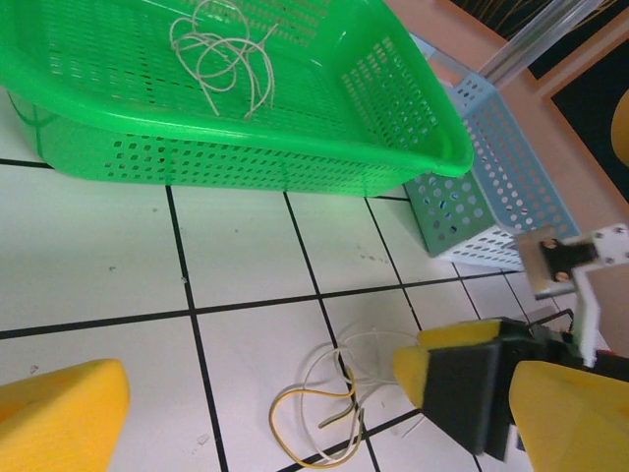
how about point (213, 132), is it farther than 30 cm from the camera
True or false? false
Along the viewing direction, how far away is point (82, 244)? 22 cm
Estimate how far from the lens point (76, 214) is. 22 cm
